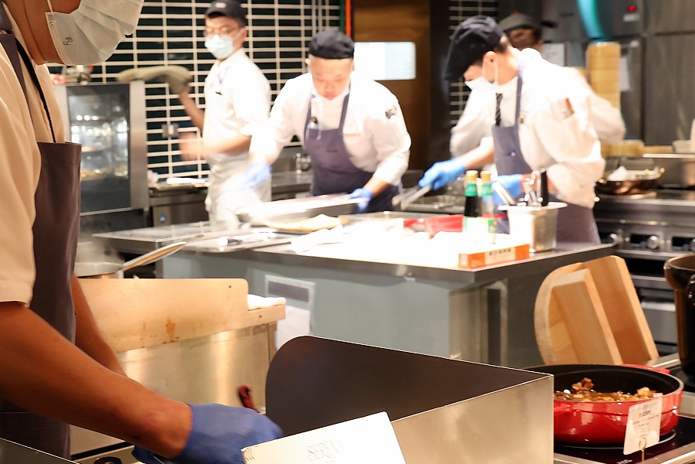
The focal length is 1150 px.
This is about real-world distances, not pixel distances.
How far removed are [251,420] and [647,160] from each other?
5.20 meters

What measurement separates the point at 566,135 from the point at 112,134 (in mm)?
2369

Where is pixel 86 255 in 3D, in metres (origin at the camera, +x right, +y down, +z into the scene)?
(-1.03, 0.09, 4.49)

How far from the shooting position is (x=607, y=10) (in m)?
9.03

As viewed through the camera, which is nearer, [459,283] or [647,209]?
[459,283]

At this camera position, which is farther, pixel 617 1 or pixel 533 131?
pixel 617 1

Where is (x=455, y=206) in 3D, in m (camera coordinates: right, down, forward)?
(0.55, -0.13, 6.07)

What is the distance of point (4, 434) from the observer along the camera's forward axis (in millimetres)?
1508

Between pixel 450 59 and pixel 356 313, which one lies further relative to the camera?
pixel 450 59

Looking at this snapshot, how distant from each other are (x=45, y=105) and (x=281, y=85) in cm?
667

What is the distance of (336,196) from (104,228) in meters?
1.25

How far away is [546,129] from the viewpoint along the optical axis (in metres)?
5.24

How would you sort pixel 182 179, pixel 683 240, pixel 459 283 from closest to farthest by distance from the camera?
pixel 459 283 → pixel 683 240 → pixel 182 179

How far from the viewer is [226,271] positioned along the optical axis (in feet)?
14.9

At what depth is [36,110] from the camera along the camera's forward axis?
1.50 m

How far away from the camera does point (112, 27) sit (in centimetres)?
155

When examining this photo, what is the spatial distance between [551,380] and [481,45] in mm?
4005

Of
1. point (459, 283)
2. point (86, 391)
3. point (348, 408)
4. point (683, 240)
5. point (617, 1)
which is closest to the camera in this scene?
point (86, 391)

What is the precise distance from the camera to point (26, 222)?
1.32 metres

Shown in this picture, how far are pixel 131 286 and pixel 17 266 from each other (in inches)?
37.5

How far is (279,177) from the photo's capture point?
7.32 m

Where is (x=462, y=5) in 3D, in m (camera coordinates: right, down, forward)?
(0.90, -1.79, 9.46)

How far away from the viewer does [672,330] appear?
5.05 m
